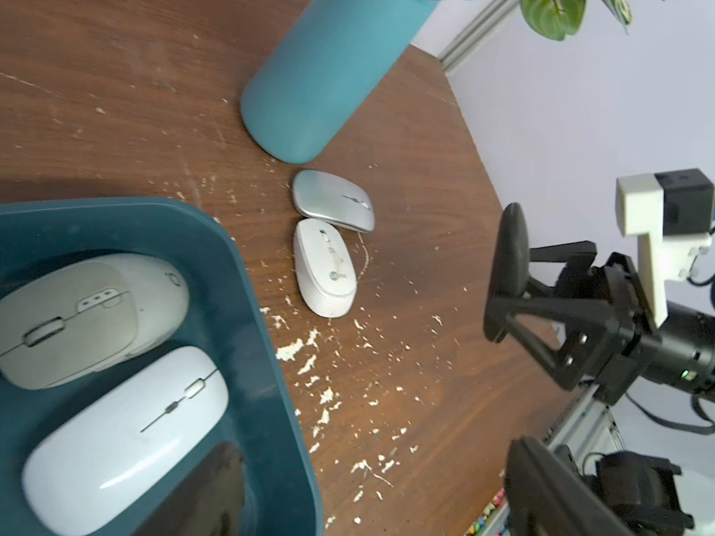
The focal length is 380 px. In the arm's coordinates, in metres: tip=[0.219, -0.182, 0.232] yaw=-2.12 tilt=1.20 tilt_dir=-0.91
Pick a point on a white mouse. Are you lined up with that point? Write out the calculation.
White mouse: pixel (109, 454)
Where the gripper would land if lowered straight down: (145, 493)
Gap right in the picture ≈ -0.025 m
Gap up in the picture ≈ 0.015 m
Picture right, in the arm's axes = (cos(yaw), sin(yaw)) = (cos(-2.12), sin(-2.12)) = (-0.522, -0.853)
Picture up, in the arm's axes = (-sin(yaw), cos(yaw)) = (0.853, -0.522)
Move = gap right × picture right + gap up × picture up = -0.025 × (-0.522, -0.853) + 0.015 × (0.853, -0.522) = (0.026, 0.013) m
Target = tip + move = (0.219, -0.182) + (0.026, 0.013) = (0.245, -0.169) m
Distance to move = √(0.026² + 0.013²) = 0.029 m
Lined up (within 0.02 m)? 0.029 ≥ 0.02, so no
